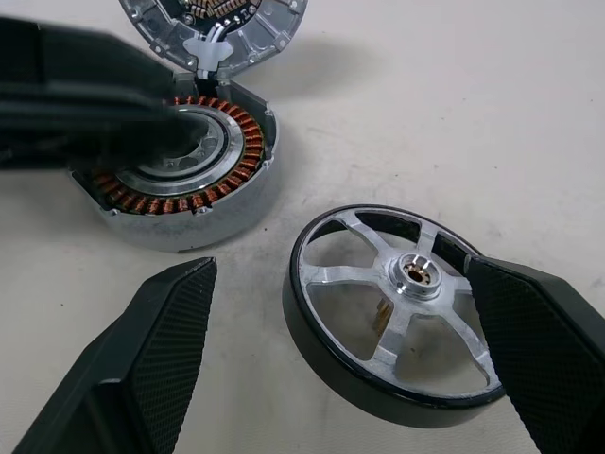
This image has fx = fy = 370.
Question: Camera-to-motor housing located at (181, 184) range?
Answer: 15.5 centimeters

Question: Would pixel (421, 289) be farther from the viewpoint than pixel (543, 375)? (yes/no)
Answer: yes

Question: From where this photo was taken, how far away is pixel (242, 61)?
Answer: 18.5 centimeters

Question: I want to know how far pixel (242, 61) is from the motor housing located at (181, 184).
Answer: 7.5 centimeters

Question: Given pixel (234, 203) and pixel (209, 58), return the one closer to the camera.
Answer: pixel (234, 203)

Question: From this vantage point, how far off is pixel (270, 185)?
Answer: 16.6 centimeters

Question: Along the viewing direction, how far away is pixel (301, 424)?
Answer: 12.0 centimeters

